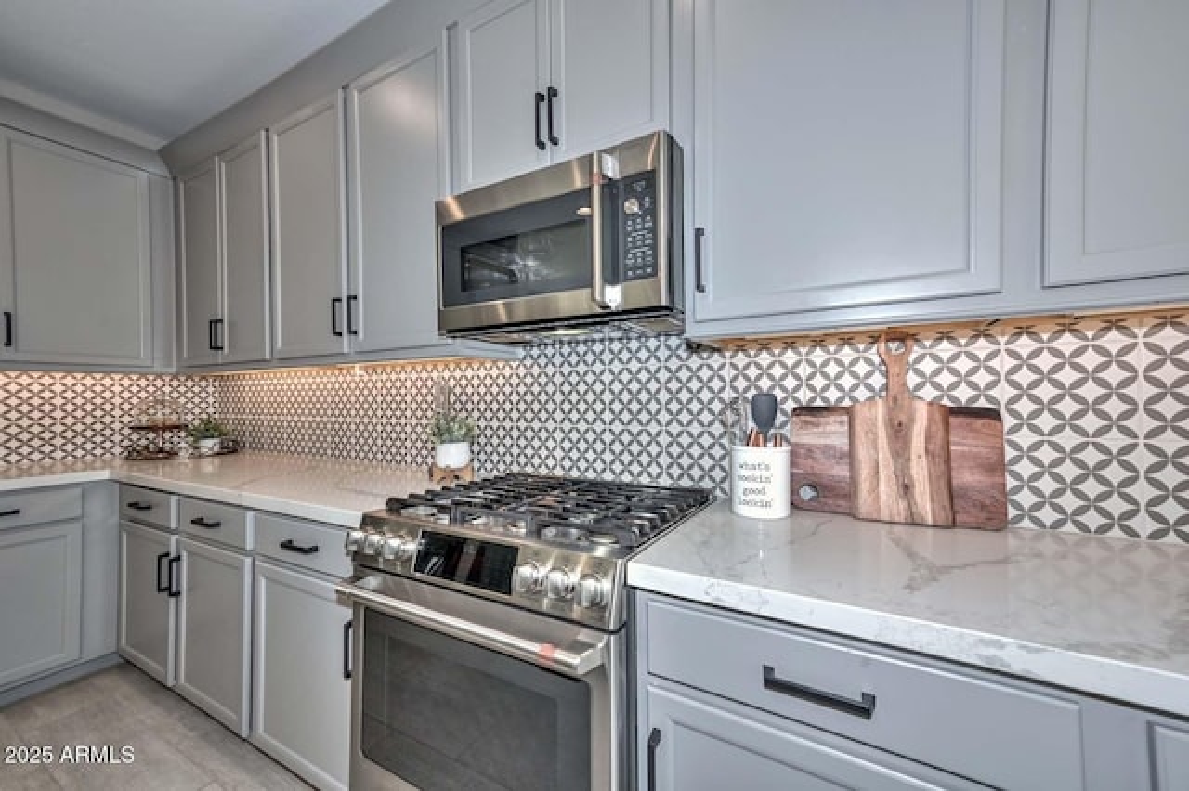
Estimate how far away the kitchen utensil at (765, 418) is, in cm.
131.7
